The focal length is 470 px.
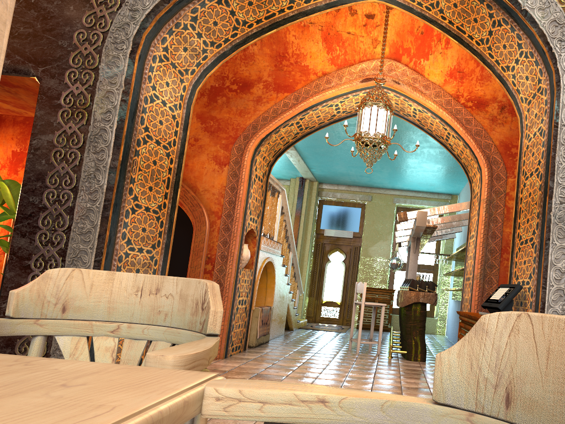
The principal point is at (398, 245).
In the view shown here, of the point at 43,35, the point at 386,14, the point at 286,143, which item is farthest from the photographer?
the point at 286,143

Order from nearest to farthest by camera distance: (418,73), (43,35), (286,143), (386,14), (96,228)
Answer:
(96,228) → (43,35) → (386,14) → (418,73) → (286,143)

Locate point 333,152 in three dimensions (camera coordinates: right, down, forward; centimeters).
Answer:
(-156, -228, 1145)

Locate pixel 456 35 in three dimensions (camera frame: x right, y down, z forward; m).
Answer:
(0.61, -2.27, 5.09)

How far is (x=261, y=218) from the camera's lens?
810cm

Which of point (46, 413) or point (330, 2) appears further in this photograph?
point (330, 2)

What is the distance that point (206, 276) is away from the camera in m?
6.99

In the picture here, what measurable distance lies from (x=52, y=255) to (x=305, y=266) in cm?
1065

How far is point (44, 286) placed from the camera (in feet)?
4.77

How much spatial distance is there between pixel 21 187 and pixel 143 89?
1.26 m

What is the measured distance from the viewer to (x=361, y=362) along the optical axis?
7713 millimetres

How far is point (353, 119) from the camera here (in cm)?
913

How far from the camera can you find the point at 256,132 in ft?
23.6

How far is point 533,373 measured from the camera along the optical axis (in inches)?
26.6

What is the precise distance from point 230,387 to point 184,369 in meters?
0.34

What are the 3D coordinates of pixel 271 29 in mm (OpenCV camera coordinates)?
(-1405, -2364, 5143)

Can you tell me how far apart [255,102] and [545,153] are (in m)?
4.93

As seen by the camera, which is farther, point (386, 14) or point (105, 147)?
point (386, 14)

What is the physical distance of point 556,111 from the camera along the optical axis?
3.96 meters

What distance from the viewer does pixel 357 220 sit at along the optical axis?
15.1 meters

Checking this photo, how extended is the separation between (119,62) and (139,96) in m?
0.31

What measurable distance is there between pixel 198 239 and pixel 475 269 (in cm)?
417

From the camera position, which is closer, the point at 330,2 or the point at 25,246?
the point at 25,246
